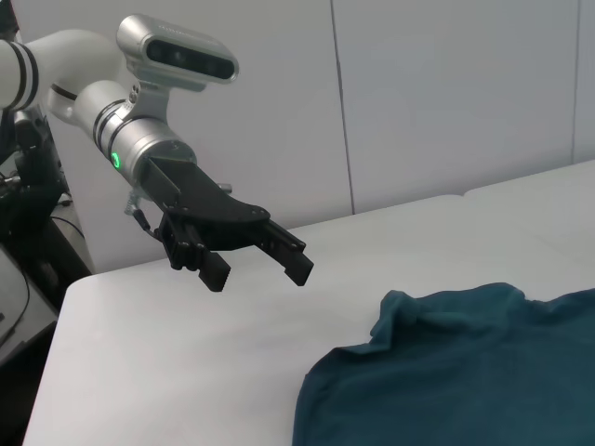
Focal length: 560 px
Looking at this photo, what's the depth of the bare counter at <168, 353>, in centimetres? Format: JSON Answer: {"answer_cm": 58.0}
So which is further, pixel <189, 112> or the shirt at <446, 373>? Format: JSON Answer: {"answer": "pixel <189, 112>"}
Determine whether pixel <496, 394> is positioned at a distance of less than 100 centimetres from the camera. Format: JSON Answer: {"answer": true}
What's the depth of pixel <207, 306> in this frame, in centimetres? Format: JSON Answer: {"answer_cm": 66.1}
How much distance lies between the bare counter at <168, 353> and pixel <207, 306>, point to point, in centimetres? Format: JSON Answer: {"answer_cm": 9.3}
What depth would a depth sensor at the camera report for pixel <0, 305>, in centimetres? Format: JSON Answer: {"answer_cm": 141.6}
